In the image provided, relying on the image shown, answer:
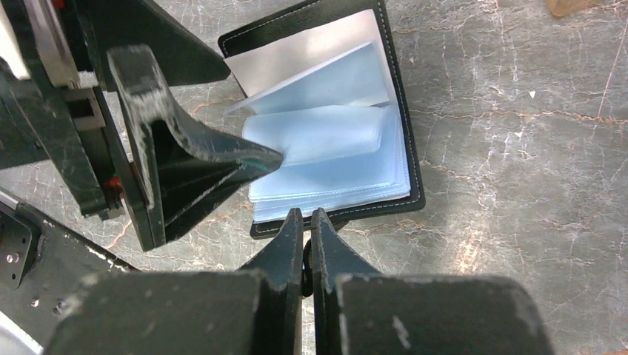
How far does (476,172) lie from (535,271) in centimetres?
6.3

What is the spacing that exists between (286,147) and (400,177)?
0.208 feet

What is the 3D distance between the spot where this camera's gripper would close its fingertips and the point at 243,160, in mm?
41

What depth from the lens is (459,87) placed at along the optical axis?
0.644ft

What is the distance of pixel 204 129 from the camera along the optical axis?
0.12m

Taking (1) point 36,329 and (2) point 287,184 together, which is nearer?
(2) point 287,184

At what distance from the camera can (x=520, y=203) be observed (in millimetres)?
182

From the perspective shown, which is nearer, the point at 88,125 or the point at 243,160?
the point at 88,125

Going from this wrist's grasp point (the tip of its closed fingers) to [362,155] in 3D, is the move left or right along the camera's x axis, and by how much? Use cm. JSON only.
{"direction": "right", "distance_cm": 2.7}

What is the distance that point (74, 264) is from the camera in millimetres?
310

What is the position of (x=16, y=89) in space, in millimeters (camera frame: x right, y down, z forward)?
(-79, -24, 85)

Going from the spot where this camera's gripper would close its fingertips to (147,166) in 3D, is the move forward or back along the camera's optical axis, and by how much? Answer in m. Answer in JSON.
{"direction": "back", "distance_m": 0.054}

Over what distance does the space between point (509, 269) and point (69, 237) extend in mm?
379

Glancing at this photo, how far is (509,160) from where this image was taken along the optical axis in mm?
185

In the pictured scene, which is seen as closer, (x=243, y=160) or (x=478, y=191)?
(x=243, y=160)

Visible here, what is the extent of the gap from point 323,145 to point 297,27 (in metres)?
0.07

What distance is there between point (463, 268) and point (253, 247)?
145 mm

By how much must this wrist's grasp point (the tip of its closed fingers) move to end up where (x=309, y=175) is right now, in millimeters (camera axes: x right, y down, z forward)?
(0, -18, 26)

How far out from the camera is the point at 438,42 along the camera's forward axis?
202mm

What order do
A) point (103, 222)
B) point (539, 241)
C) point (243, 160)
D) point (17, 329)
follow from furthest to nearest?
point (17, 329) > point (103, 222) > point (539, 241) > point (243, 160)

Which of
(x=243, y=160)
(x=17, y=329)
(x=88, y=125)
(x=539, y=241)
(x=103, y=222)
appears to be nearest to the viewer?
(x=88, y=125)

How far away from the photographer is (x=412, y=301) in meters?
0.03

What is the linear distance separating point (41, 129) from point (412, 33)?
7.94 inches

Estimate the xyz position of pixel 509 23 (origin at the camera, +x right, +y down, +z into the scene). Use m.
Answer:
(0.117, -0.092, 0.188)

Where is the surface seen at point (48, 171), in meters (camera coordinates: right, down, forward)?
(-0.277, -0.008, 0.333)

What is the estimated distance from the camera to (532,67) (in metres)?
0.18

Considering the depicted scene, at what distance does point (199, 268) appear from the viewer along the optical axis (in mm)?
259
